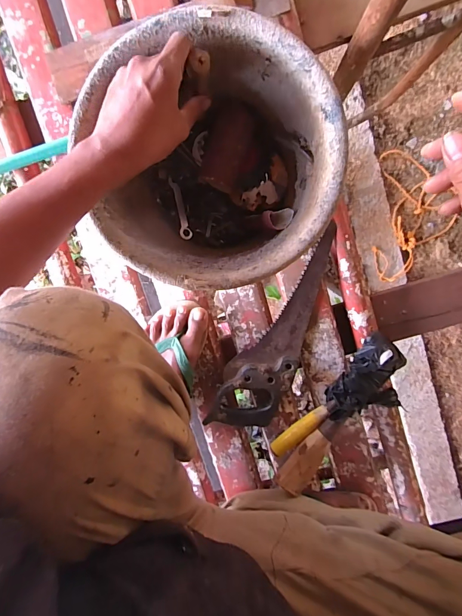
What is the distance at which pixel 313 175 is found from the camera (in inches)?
15.65

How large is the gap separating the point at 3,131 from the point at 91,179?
38.1 centimetres

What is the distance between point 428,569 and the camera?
1.047 feet

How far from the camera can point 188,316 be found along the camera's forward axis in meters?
0.565

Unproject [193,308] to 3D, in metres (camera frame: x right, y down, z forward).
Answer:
(-0.062, -0.001, 0.566)

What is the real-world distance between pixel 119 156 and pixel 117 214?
9.9cm

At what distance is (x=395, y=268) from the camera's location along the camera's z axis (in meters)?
1.482

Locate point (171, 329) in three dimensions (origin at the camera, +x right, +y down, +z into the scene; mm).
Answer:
(-97, 33, 566)

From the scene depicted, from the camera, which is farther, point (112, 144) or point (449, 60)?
point (449, 60)

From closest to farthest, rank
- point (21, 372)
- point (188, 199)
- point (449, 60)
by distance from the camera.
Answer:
1. point (21, 372)
2. point (188, 199)
3. point (449, 60)

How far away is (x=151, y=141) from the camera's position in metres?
0.327

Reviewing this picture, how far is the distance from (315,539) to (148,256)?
0.347 metres

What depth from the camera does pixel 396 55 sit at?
4.581ft

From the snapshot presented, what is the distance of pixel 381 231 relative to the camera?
1477mm

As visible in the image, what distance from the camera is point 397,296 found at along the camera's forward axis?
0.604m

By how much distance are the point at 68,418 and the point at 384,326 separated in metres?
0.570

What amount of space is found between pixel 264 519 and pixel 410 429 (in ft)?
5.059

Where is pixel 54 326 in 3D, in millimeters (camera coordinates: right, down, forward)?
(-91, 9, 177)

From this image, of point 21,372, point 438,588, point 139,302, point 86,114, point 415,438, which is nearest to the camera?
point 21,372

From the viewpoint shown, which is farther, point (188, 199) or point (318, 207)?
point (188, 199)

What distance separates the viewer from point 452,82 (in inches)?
54.00

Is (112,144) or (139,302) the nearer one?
(112,144)

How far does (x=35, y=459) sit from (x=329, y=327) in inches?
19.27
